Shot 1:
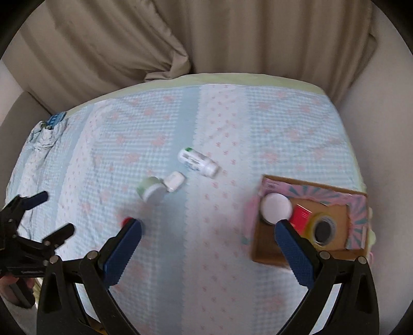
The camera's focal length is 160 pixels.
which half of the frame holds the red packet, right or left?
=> right
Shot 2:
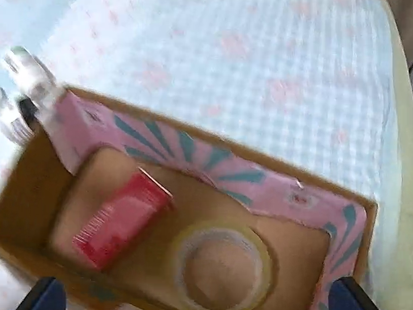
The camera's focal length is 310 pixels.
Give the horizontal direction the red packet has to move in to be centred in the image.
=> right
